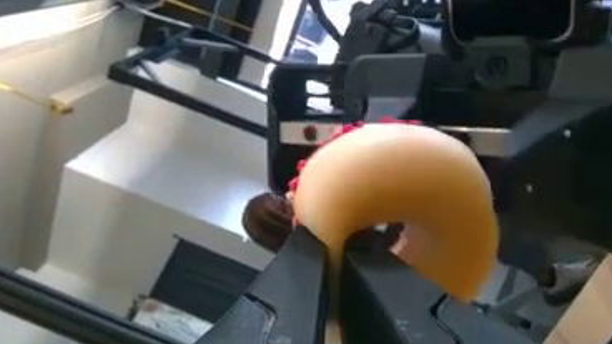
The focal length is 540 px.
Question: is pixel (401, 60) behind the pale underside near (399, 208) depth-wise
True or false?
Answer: True.

